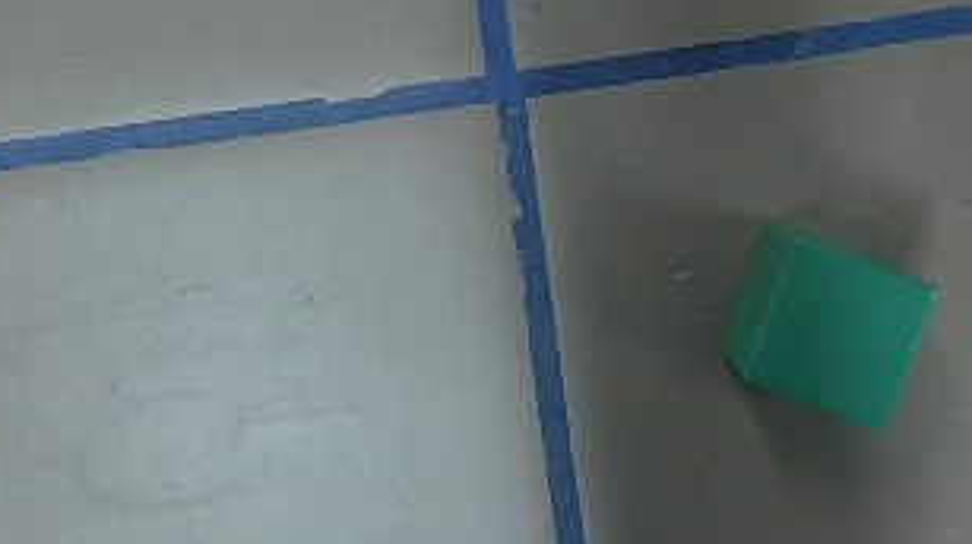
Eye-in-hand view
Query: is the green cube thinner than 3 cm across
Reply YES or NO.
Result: NO.
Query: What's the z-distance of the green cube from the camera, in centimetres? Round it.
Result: 46
